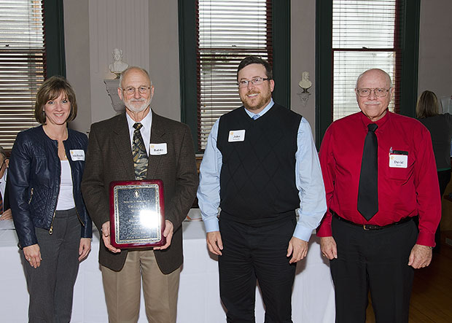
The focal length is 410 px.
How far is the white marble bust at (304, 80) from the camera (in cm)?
577.7
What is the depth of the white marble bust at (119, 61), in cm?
513.3
